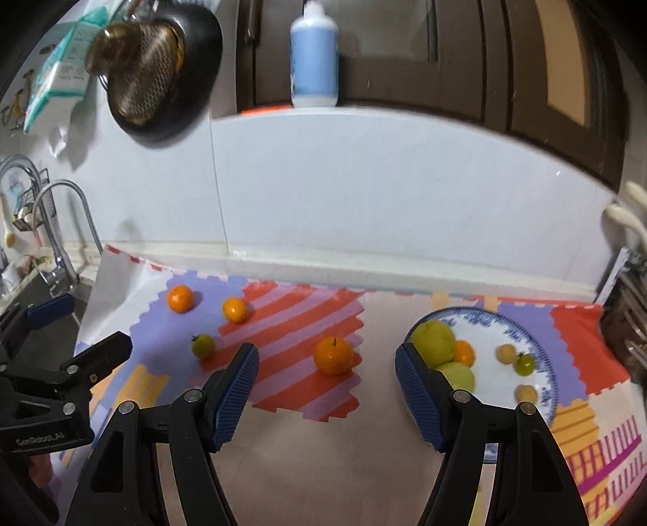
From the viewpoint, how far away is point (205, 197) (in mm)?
317

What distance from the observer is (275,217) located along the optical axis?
0.323 meters

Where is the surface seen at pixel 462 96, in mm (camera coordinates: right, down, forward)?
(187, -252, 237)

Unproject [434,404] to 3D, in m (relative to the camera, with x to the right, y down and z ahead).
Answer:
(0.036, 0.042, 0.071)

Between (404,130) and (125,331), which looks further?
(125,331)

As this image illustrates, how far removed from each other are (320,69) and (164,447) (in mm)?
430

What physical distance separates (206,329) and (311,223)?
197mm

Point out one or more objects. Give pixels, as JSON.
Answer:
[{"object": "pan", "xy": [162, 81]}, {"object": "blue-and-white plate", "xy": [542, 360]}, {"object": "blue bottle", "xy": [314, 61]}]

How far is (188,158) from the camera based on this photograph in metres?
0.282

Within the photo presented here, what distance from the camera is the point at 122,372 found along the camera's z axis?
21.9cm

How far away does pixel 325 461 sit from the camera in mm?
171

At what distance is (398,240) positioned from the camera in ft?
1.037

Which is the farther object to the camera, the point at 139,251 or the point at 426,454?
the point at 139,251

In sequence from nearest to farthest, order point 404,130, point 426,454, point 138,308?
1. point 426,454
2. point 404,130
3. point 138,308

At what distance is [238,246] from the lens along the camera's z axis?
0.357 m

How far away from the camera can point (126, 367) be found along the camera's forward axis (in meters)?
0.227

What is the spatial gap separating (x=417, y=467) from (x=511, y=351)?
17.6cm

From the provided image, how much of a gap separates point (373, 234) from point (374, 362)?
160 millimetres
